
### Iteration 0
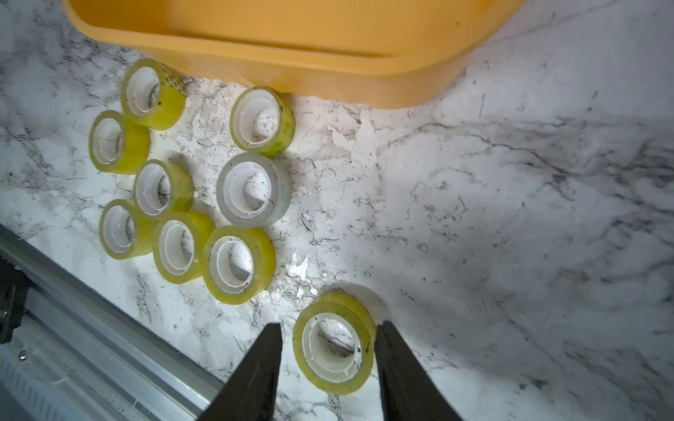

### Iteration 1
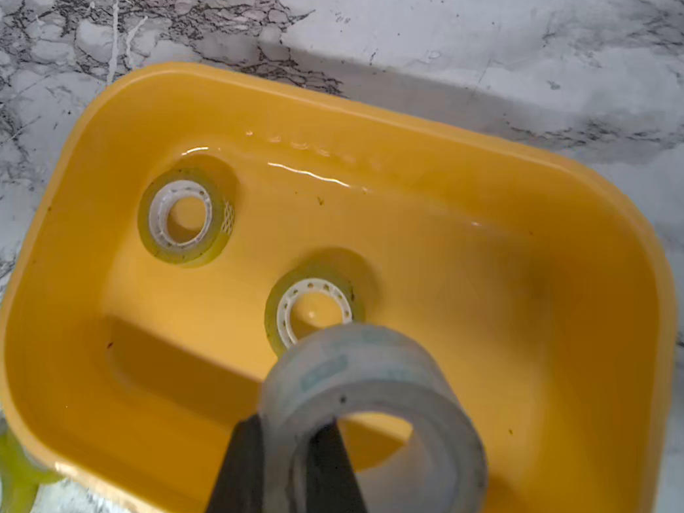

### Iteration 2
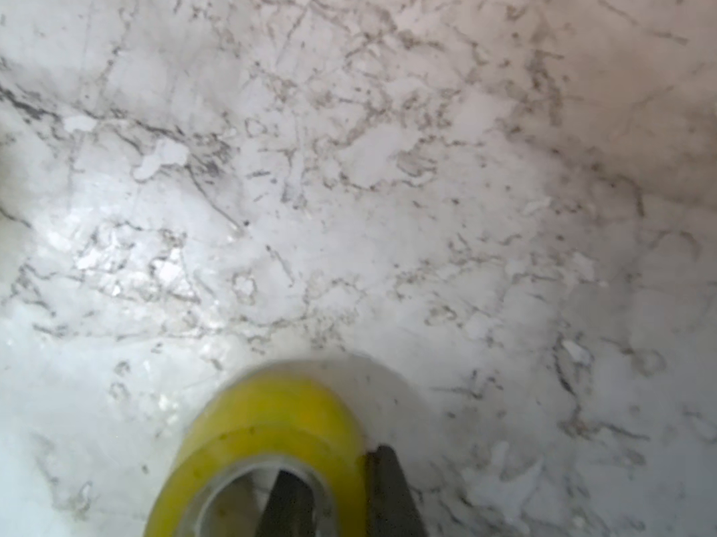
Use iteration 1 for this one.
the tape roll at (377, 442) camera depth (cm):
22.6
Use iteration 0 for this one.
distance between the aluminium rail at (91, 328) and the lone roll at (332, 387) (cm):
23.9
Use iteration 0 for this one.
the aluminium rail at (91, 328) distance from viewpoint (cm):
21.8
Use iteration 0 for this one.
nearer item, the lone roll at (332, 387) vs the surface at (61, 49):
lone roll at (332, 387)
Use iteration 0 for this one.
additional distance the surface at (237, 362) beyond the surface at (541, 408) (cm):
5.3
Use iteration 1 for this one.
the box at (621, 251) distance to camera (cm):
18.2
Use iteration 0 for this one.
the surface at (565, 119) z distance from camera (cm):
12.0
